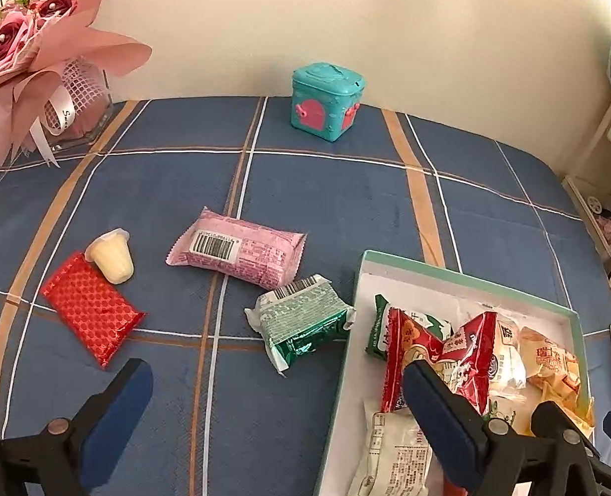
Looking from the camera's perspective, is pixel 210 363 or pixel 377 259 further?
pixel 377 259

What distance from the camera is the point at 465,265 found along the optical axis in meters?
0.30

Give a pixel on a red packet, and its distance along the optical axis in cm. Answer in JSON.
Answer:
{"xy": [91, 315], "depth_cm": 20.8}

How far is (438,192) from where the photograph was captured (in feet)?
1.17

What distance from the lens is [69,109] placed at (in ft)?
0.82

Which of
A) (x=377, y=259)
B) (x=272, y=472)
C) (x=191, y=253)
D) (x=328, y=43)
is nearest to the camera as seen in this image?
(x=272, y=472)

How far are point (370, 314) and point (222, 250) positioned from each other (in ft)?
0.44

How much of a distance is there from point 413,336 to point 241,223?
161mm

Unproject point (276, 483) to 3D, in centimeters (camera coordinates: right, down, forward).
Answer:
(-1.6, 16.3, 16.6)

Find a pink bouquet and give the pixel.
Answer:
(24,49)

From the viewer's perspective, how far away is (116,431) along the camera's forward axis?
64 millimetres

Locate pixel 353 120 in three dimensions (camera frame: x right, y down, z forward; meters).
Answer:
(0.076, -0.194, 0.434)

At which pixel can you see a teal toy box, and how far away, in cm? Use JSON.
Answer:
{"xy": [327, 101], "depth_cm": 34.4}

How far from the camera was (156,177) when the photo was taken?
31.5cm

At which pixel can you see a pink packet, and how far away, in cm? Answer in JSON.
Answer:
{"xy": [243, 252], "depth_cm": 23.7}

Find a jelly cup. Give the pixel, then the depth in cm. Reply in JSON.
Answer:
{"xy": [111, 262], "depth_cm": 22.4}

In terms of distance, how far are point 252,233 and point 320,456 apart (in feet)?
0.60

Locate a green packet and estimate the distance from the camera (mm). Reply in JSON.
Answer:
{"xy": [302, 322], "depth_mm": 202}

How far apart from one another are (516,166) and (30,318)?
0.74 m

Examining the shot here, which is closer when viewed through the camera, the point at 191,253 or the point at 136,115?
the point at 191,253

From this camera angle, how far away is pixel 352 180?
0.34 m

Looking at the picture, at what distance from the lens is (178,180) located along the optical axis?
0.32 m

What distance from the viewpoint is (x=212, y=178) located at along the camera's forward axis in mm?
321
